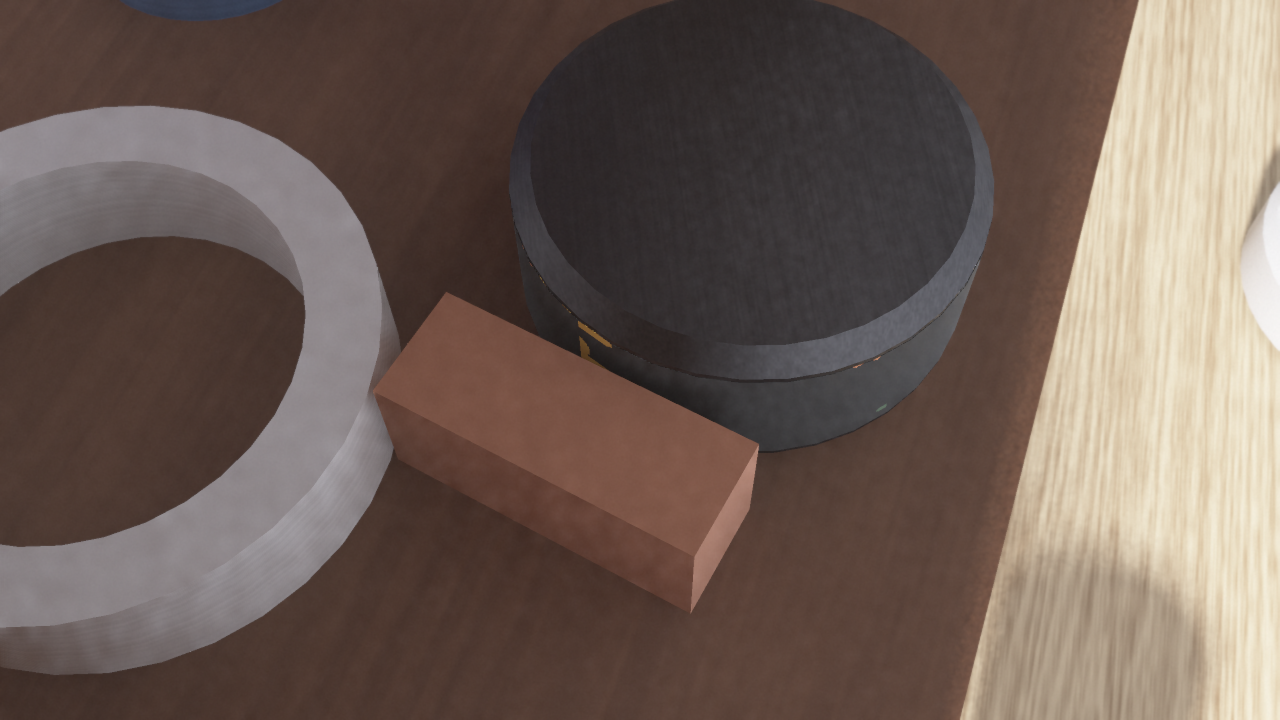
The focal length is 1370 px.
Estimate the distance that separates the block at <569, 449> and the spot at pixel <986, 351>. Round it.
Answer: 3 inches
Give me the range from the camera to the can at <752, 212>. Round it.
Answer: 9 inches
distance camera the block at <569, 449>
Round it.
Answer: 9 inches
How far away from the viewer does the spot at pixel <730, 182> sit? Round it.
Answer: 9 inches
